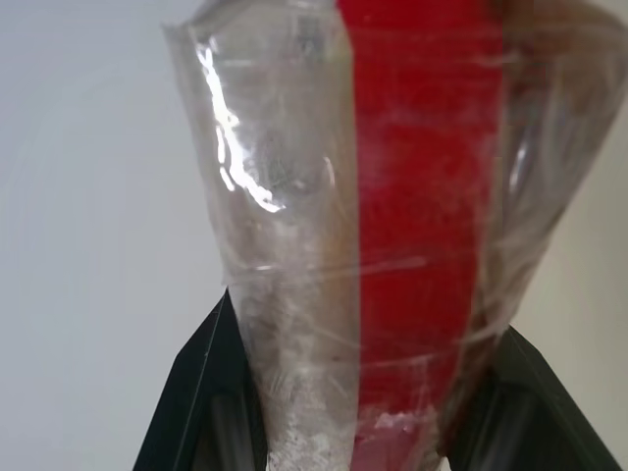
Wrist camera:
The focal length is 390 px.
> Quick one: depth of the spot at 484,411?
~2.8 inches
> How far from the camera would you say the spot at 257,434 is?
~2.5 inches
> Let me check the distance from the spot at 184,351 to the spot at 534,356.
~2.5 inches
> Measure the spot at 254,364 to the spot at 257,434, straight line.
~0.5 inches
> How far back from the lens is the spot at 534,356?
~2.7 inches
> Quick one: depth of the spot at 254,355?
~2.5 inches
